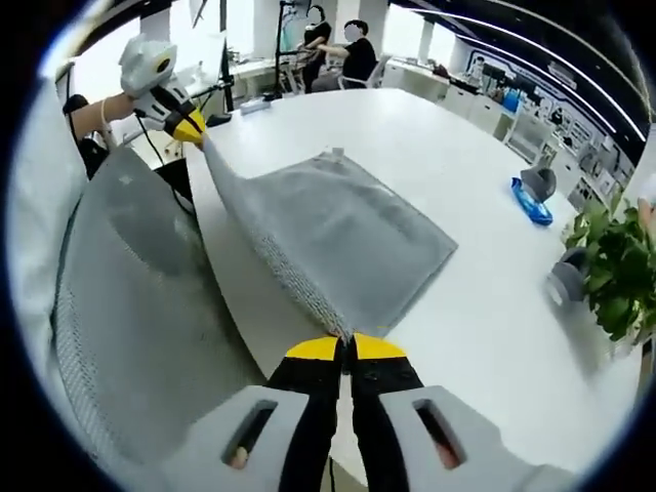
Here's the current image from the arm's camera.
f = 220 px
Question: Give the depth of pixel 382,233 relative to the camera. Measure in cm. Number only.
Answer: 33

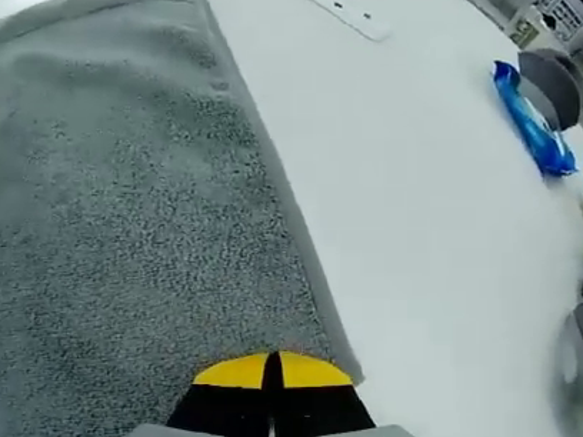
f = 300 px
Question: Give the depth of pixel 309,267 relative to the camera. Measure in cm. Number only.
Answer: 14

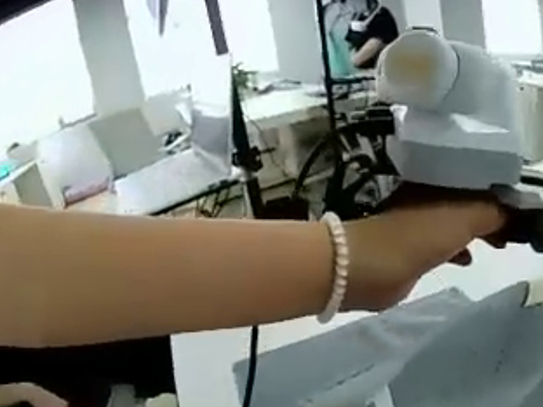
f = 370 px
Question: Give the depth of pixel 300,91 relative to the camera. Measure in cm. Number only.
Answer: 292

